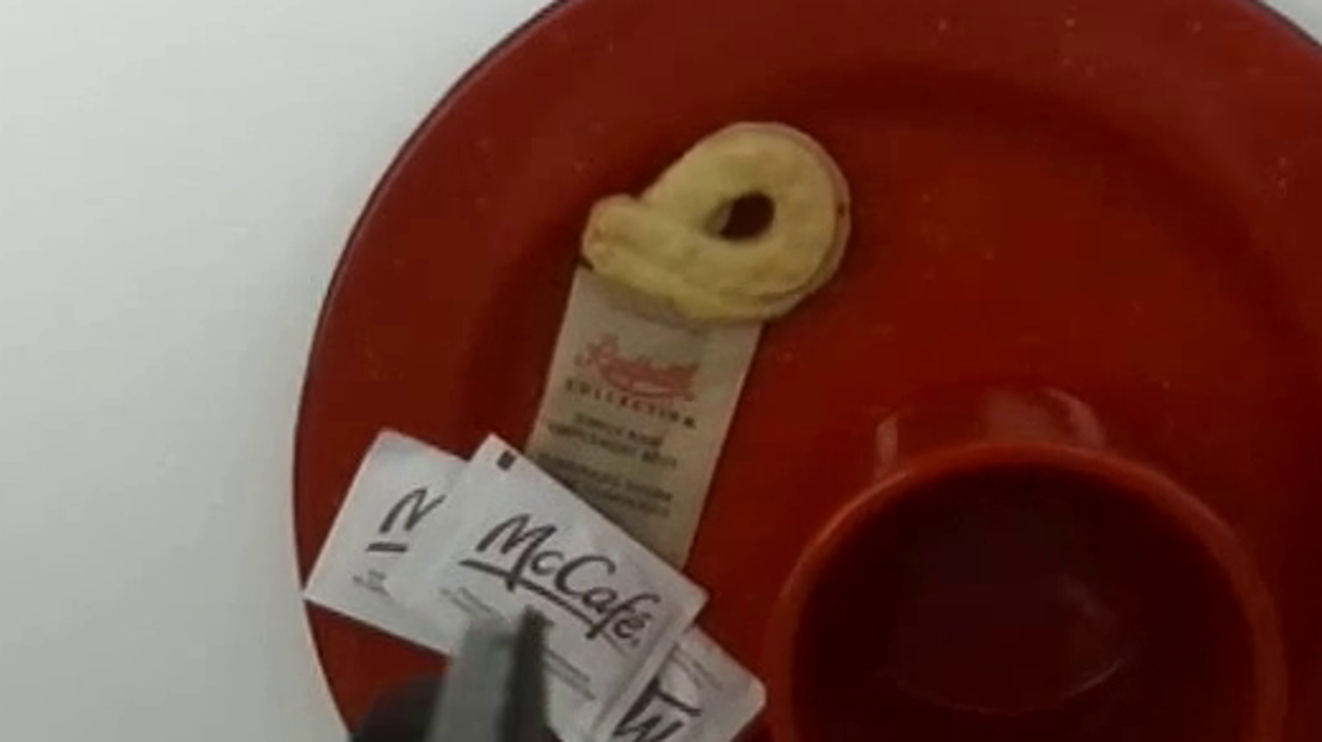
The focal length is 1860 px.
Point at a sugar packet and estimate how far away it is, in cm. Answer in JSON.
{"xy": [405, 473], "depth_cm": 40.9}
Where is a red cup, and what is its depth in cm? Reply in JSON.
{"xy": [1028, 626], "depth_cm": 42.0}
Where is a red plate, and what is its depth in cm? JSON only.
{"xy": [1163, 237], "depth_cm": 39.1}
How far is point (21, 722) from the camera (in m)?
0.463
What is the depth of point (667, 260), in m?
0.387
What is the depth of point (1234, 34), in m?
0.363
